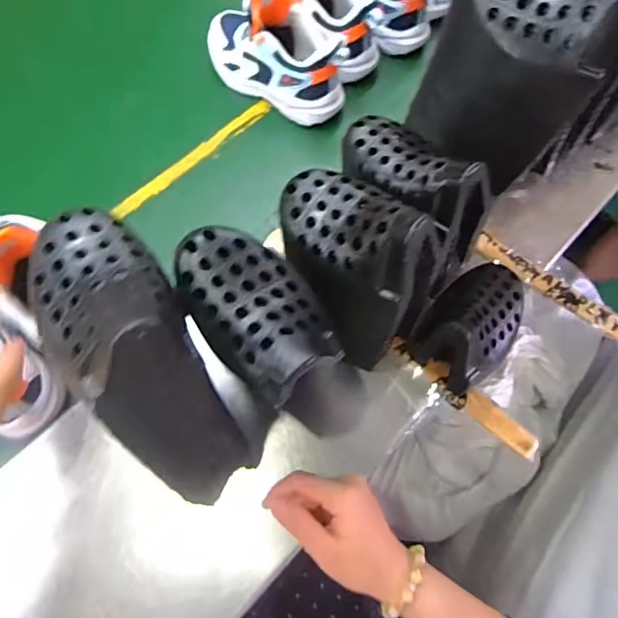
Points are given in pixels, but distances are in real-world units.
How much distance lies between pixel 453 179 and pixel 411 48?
0.401 meters

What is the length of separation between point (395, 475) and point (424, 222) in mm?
684

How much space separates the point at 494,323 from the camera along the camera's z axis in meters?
0.413

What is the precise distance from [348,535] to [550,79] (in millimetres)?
373

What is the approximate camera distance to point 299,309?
299 millimetres

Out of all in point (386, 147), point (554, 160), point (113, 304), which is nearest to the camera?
point (113, 304)

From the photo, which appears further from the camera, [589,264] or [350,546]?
[589,264]

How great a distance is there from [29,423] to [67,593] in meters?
0.176

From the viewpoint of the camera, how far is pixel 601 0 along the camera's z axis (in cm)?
32.1

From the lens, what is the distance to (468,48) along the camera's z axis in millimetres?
392

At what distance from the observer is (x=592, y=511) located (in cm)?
71.4

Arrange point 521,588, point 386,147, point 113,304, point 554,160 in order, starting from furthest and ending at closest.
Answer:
point 521,588
point 554,160
point 386,147
point 113,304

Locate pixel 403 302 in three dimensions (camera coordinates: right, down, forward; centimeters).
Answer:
(6.6, -0.5, 33.2)

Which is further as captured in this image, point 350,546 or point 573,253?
point 573,253

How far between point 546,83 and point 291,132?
13.21 inches

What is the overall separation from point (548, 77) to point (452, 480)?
728 mm

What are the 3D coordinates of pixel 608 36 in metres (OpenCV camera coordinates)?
(0.203, -0.185, 0.324)

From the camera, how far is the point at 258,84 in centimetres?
60.1

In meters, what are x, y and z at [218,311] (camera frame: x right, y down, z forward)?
(-0.054, 0.002, 0.287)

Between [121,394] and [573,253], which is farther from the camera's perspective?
[573,253]

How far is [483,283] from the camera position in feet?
1.400

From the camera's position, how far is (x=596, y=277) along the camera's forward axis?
104.2cm

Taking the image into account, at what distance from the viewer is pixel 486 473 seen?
0.877 meters
